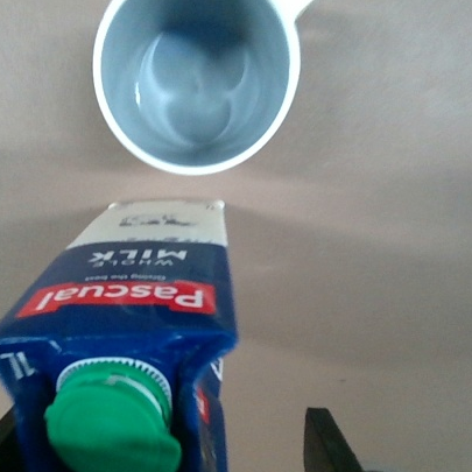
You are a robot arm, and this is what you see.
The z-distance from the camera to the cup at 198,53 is 26.0 cm.
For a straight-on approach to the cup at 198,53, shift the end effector 0.9 cm right and 17.4 cm up.
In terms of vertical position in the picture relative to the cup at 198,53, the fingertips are further down.
